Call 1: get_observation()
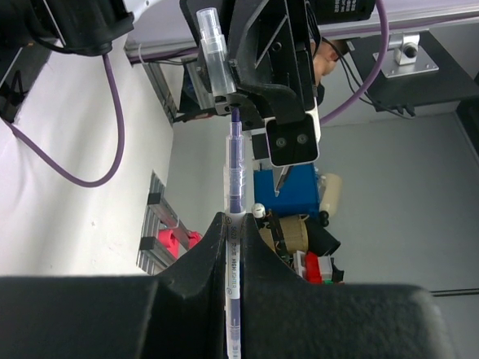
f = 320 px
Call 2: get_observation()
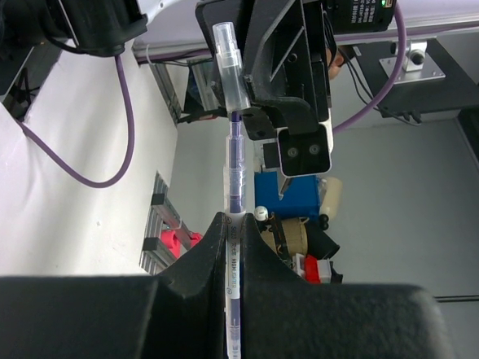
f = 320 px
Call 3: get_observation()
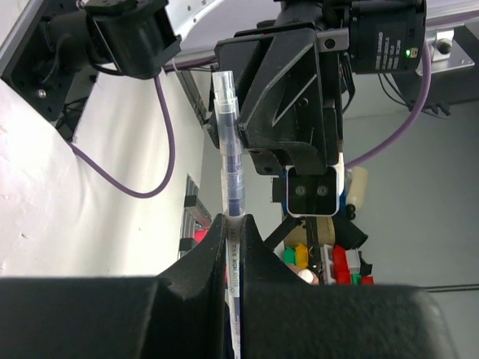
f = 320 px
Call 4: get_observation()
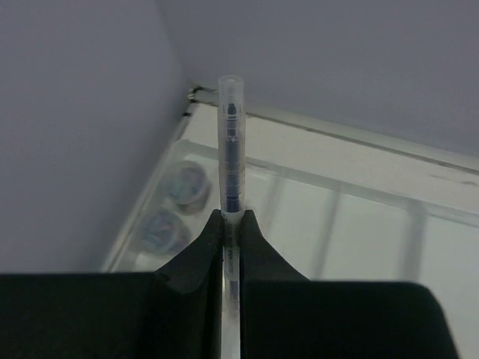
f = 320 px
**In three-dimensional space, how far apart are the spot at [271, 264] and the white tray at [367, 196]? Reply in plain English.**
The estimated distance from the white tray at [367, 196] to the spot at [271, 264] is 37 centimetres.

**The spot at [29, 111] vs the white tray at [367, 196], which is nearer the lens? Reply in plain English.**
Out of the spot at [29, 111] and the white tray at [367, 196], closest to the camera is the spot at [29, 111].

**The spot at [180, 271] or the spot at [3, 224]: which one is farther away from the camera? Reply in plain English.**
Of the spot at [180, 271] and the spot at [3, 224], the one with the larger depth is the spot at [3, 224].

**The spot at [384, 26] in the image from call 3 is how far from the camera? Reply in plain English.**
The camera sees the spot at [384, 26] in the image from call 3 at a depth of 22 centimetres.

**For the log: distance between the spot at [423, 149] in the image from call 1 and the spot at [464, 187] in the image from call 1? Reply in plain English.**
distance from the spot at [423, 149] in the image from call 1 to the spot at [464, 187] in the image from call 1 is roughly 53 centimetres

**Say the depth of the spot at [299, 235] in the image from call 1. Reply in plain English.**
The range from the camera to the spot at [299, 235] in the image from call 1 is 257 centimetres.

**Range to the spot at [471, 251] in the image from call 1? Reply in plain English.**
Seen from the camera, the spot at [471, 251] in the image from call 1 lies at a depth of 265 centimetres.

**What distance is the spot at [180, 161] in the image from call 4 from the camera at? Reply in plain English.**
The spot at [180, 161] in the image from call 4 has a depth from the camera of 43 centimetres.

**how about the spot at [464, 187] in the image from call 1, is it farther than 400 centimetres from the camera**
No.

